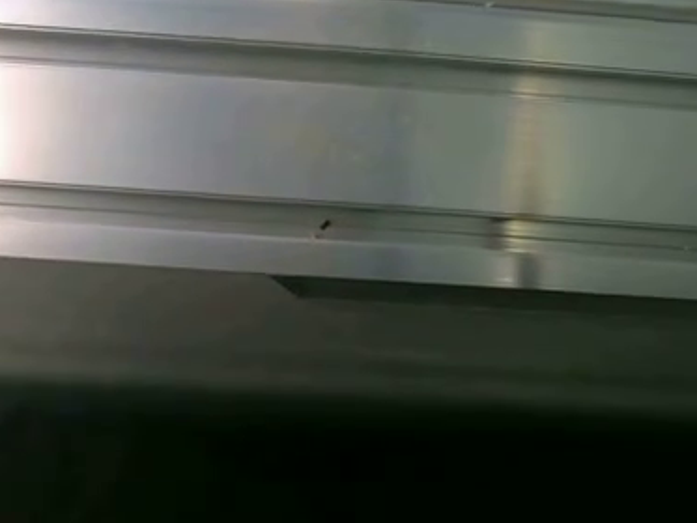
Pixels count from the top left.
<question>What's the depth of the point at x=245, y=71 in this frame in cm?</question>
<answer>19.8</answer>
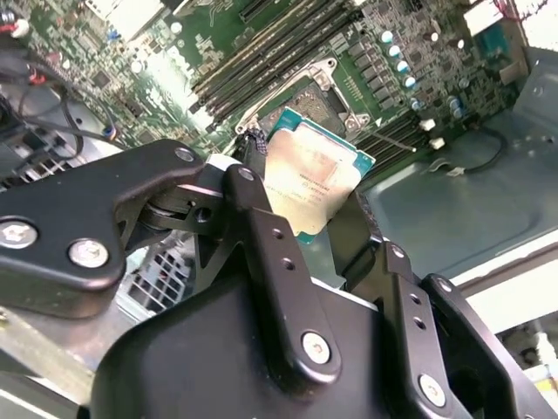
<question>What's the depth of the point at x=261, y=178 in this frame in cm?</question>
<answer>12.8</answer>
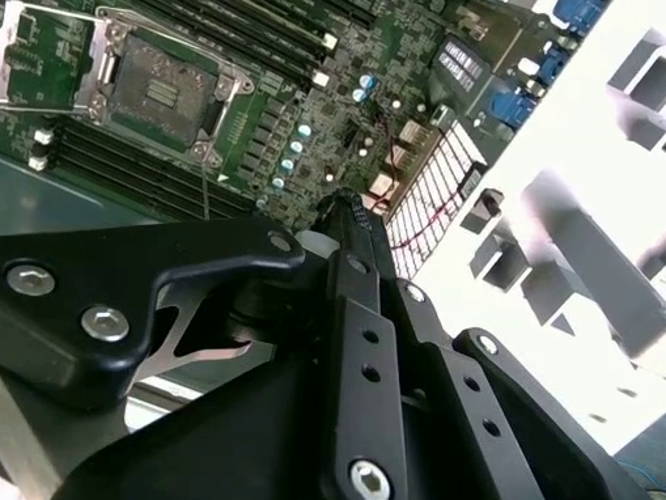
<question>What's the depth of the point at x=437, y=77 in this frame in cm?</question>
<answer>30.9</answer>
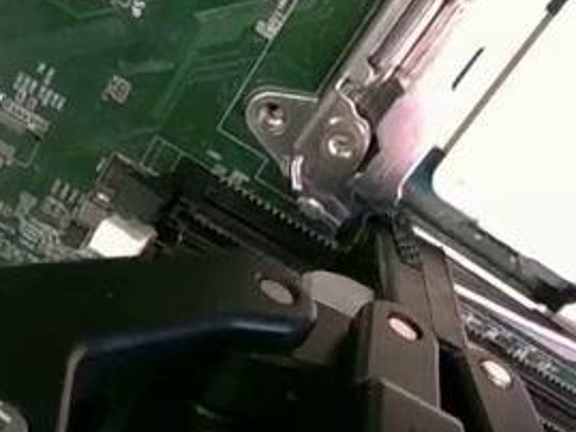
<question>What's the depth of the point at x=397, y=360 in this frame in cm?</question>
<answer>11.0</answer>
